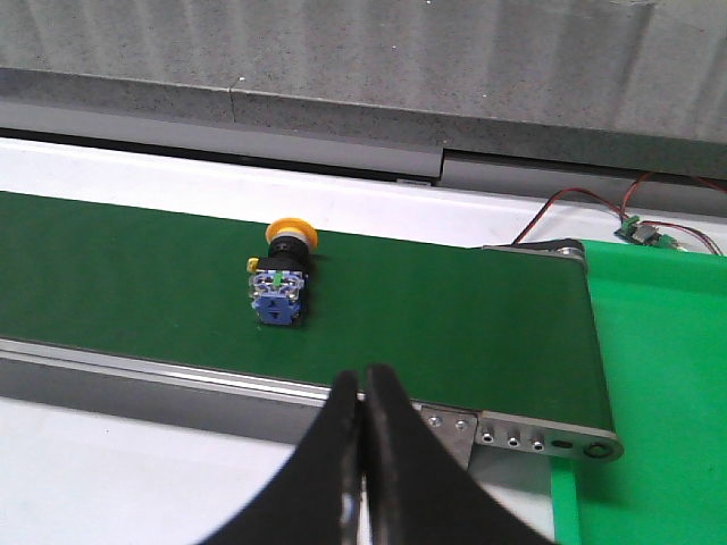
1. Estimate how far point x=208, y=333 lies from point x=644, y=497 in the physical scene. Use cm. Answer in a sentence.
As the crow flies, point x=644, y=497 to point x=208, y=333 is 29.7 cm.
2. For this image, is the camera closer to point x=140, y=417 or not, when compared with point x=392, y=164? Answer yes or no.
Yes
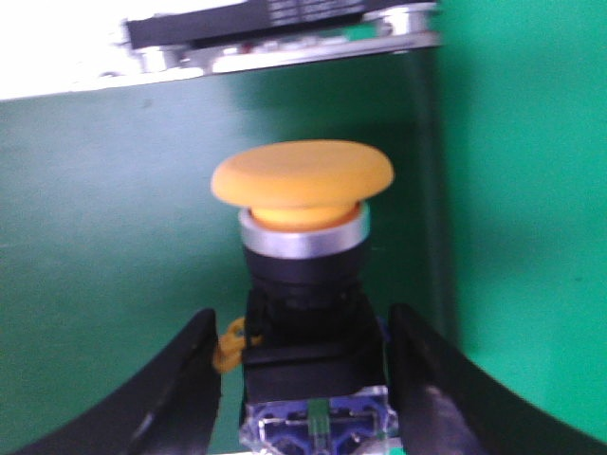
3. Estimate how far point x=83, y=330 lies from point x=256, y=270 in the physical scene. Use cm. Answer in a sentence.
As the crow flies, point x=256, y=270 to point x=83, y=330 is 11.4 cm.
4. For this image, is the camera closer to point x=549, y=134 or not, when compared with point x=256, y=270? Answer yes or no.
No
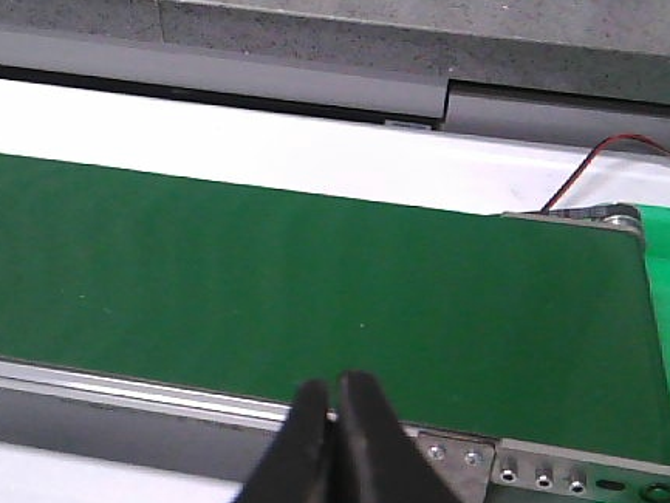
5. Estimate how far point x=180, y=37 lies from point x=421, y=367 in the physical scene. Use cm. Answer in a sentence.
As the crow flies, point x=421, y=367 to point x=180, y=37 is 35.8 cm.
